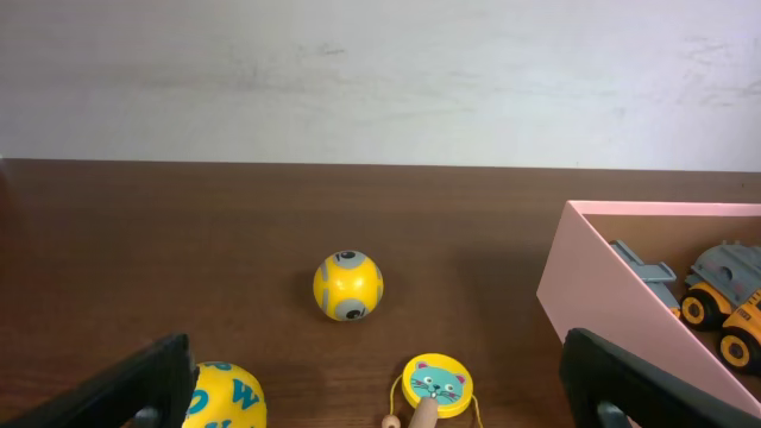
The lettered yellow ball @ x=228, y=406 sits 14.2 centimetres from the gripper's fingertips.
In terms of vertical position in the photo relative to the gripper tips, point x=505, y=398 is further down.
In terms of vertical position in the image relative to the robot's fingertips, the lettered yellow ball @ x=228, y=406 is further down.
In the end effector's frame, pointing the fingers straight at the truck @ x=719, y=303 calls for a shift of 27.7 centimetres to the right and 13.0 centimetres down.
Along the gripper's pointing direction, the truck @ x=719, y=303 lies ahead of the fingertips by 17.8 centimetres.
